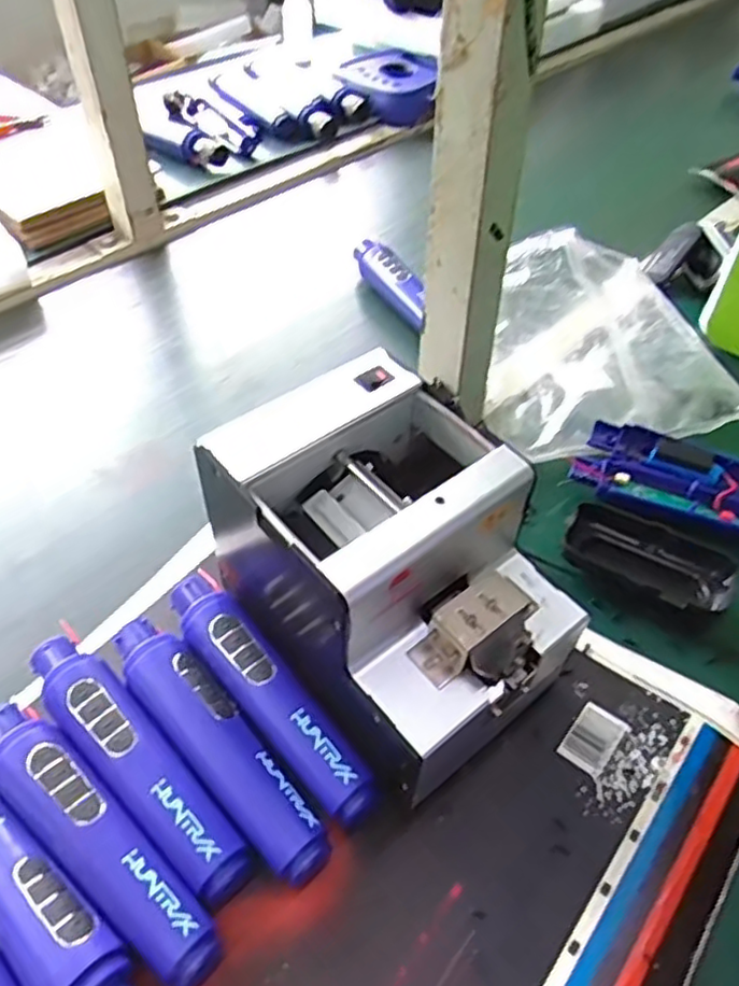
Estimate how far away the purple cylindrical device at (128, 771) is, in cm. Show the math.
Endpoints: (43, 644), (238, 889)
Physical size ≈ 17.0 cm
Size in pixels = √((238 − 43)² + (889 − 644)²) = 313 px
Focal length ≈ 720 px
Distance from the camera = focal length × physical size / size in pixels = 720 × 17.0 / 313 = 39.1 cm
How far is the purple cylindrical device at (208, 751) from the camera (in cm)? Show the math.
Endpoints: (127, 625), (317, 871)
Physical size ≈ 17.2 cm
Size in pixels = √((317 − 127)² + (871 − 625)²) = 311 px
Distance from the camera = focal length × physical size / size in pixels = 720 × 17.2 / 311 = 39.8 cm
